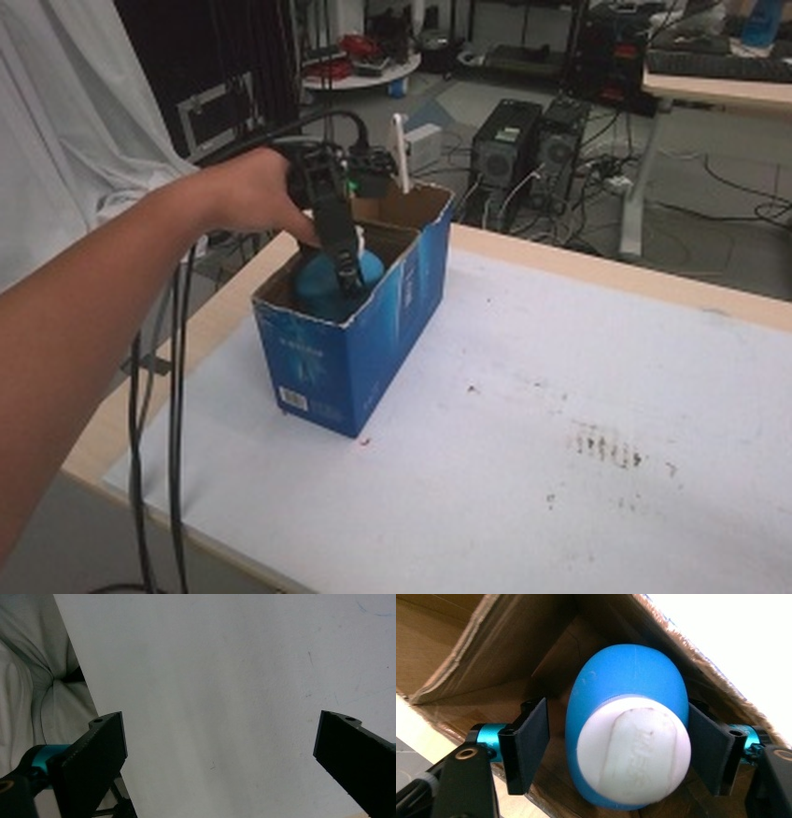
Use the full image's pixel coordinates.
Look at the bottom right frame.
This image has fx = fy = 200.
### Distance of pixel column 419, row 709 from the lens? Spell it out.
Eighty-six millimetres

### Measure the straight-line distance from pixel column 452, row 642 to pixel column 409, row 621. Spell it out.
Twenty-eight millimetres

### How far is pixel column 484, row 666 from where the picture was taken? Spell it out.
One hundred twelve millimetres

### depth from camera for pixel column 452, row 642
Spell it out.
One hundred sixty-two millimetres

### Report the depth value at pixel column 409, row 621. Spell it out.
One hundred thirty-eight millimetres

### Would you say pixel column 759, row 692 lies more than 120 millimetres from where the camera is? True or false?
True

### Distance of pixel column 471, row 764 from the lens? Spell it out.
Sixty-one millimetres

